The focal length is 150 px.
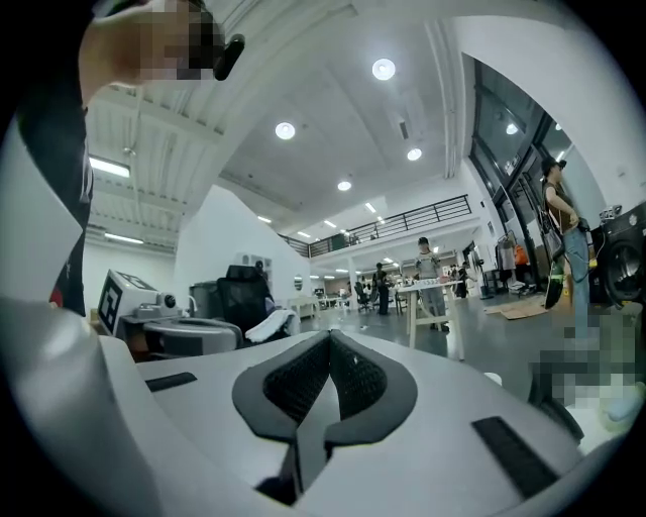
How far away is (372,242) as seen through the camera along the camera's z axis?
6339mm

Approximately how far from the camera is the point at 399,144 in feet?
14.440

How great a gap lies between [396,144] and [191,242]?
655.5cm

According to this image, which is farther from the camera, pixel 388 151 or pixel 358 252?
pixel 358 252

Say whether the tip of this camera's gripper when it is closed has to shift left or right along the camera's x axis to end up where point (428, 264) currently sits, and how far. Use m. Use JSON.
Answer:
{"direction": "right", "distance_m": 1.578}

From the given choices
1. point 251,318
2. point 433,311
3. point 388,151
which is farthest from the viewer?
point 388,151

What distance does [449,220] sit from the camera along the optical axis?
460.8cm

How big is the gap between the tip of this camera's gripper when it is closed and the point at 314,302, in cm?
534.5

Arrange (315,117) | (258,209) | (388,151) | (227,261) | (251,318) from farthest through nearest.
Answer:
(258,209), (388,151), (315,117), (227,261), (251,318)

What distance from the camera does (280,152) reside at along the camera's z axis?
476.3 cm

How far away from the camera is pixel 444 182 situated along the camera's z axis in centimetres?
493.0

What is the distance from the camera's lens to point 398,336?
6.955 ft

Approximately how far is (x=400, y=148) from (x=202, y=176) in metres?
5.965

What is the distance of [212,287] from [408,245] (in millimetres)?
6334

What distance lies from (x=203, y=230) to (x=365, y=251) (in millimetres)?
5770

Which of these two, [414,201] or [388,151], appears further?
[414,201]

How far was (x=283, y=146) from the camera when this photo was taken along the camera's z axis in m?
4.522

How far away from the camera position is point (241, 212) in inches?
146.20

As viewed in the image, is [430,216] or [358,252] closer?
[430,216]

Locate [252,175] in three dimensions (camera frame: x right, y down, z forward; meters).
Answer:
(-3.242, -3.486, 5.594)

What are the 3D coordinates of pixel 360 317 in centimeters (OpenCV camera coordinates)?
(94.8, 181.6, 436.6)

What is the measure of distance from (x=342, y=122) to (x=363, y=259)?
18.487 ft

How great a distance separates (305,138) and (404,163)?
388.8 centimetres

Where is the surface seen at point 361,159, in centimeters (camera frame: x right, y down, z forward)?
(124.9, -379.5, 521.0)

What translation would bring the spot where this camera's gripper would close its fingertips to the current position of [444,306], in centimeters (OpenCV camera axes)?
(176.7, 69.7, 183.7)

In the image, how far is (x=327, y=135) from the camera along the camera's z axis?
4258mm

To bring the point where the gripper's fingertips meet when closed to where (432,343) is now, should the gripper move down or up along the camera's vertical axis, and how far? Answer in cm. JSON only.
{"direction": "down", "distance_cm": 103.2}
